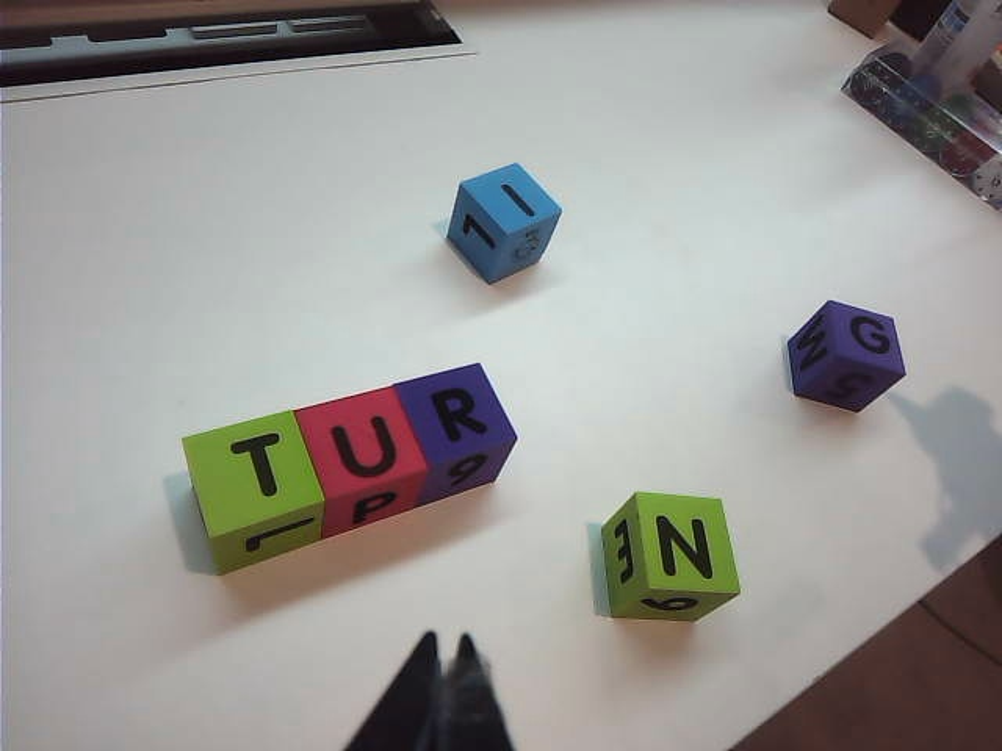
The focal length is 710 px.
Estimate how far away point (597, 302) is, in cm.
50.8
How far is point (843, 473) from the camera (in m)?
0.479
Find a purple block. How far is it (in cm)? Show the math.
Location: (847, 360)
Endpoints: (789, 340), (903, 373)
Size in the image = √((903 − 789)² + (373 − 340)²) = 119 px
Real size ≈ 7.9 cm
Depth = focal length × real size ÷ size in the image = 710 × 7.9 ÷ 119 = 47.1 cm
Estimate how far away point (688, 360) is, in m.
0.501
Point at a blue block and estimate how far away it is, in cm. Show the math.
Location: (503, 226)
Endpoints: (466, 180), (537, 260)
Size in the image = √((537 − 466)² + (260 − 180)²) = 107 px
Real size ≈ 7.5 cm
Depth = focal length × real size ÷ size in the image = 710 × 7.5 ÷ 107 = 49.8 cm
